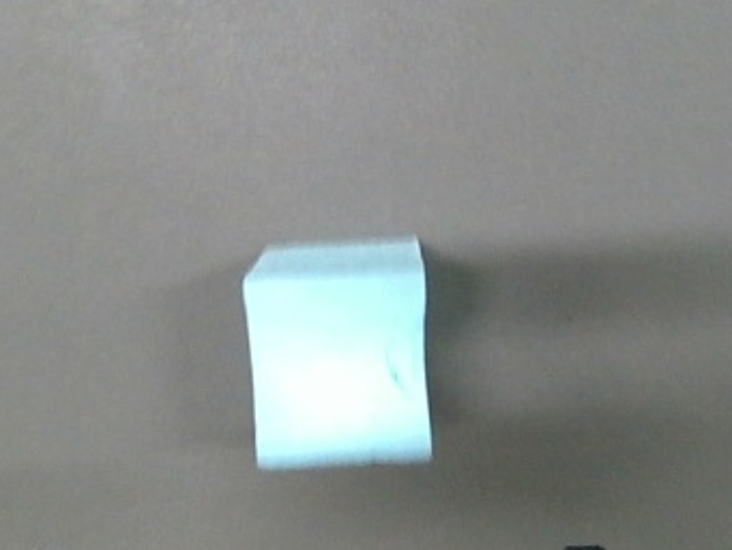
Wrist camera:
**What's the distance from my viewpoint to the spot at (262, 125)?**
Around 30.9 cm

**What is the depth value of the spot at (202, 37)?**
Around 30.4 cm

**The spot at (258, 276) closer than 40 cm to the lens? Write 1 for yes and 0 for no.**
1

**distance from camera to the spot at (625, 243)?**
Around 31.2 cm

